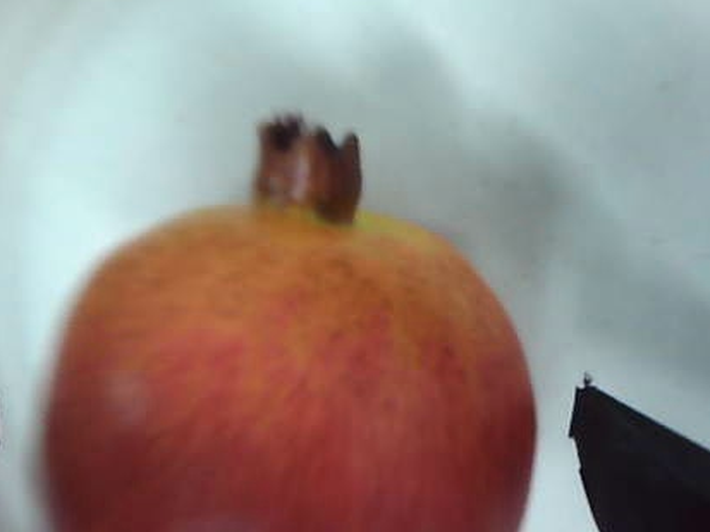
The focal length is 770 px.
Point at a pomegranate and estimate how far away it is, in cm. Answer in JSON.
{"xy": [291, 417], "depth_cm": 9.0}
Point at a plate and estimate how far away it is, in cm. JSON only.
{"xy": [557, 21], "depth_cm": 13.5}
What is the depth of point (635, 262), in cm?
13.9
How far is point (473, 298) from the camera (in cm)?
11.2
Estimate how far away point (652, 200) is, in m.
0.136
